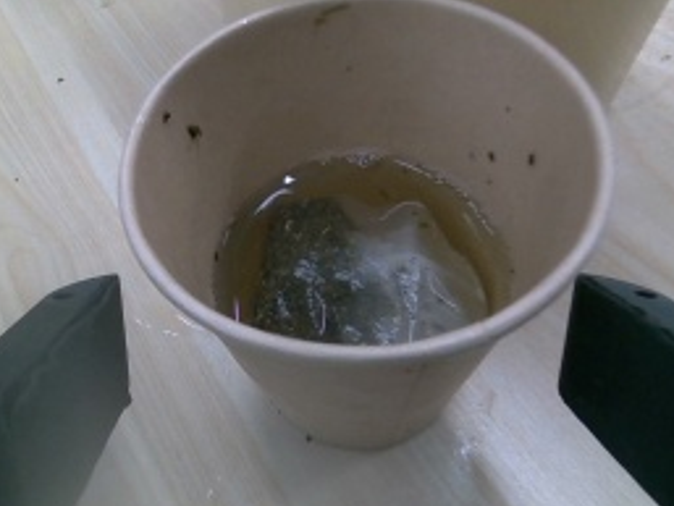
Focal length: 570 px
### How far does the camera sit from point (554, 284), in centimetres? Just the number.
6.3

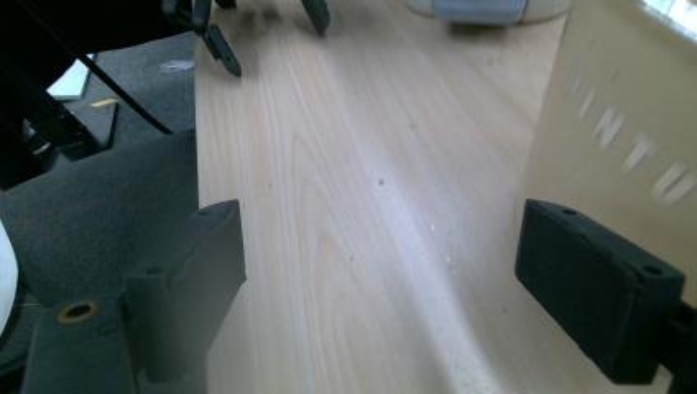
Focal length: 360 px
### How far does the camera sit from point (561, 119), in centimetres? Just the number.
13.5

